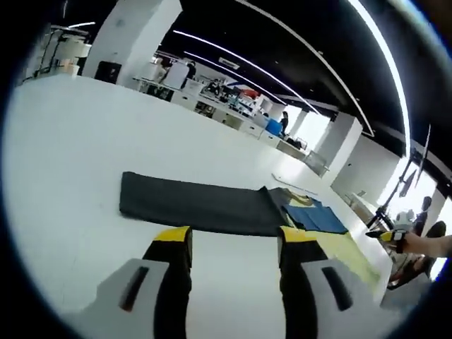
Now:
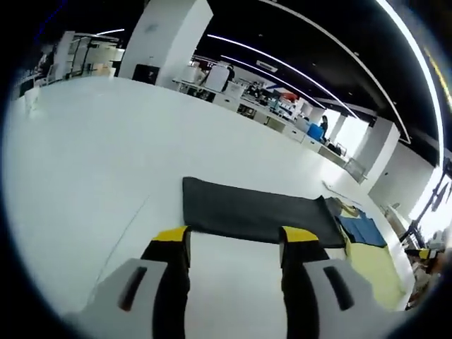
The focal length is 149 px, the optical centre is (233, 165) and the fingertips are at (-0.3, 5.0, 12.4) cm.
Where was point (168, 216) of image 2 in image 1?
[104, 209]
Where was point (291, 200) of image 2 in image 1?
[230, 192]
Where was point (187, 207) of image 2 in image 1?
[124, 199]
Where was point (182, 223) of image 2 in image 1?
[120, 214]
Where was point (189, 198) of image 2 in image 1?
[126, 191]
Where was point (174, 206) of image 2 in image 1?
[111, 199]
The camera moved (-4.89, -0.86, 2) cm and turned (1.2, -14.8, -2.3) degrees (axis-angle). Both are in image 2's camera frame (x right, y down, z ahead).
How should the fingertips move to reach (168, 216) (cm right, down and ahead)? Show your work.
Same point in image 1: (104, 209)
Lens distortion: too large to triangulate
Depth by eye ≈ 15.4 cm
Right of the camera ≈ -7.5 cm
Down from the camera ≈ 5.9 cm
Offset = (right, down, depth) - fingertips = (-7.5, 5.9, 15.4) - (-0.3, 5.0, 12.4) = (-7.2, 0.9, 3.0) cm
Between the fingers? no
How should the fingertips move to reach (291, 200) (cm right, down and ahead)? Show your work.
Same point in image 1: (230, 192)
Lens distortion: too large to triangulate
Depth by eye ≈ 29.1 cm
Right of the camera ≈ 12.2 cm
Down from the camera ≈ 7.4 cm
Offset = (right, down, depth) - fingertips = (12.2, 7.4, 29.1) - (-0.3, 5.0, 12.4) = (12.5, 2.4, 16.7) cm
Between the fingers? no
